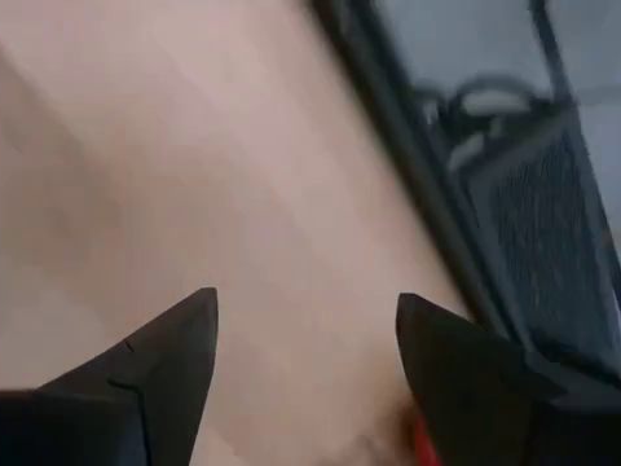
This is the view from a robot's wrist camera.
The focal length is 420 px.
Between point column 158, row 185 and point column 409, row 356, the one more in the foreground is point column 409, row 356.
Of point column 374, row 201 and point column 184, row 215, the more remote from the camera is point column 374, row 201.
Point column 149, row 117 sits 6.6 inches from the camera.
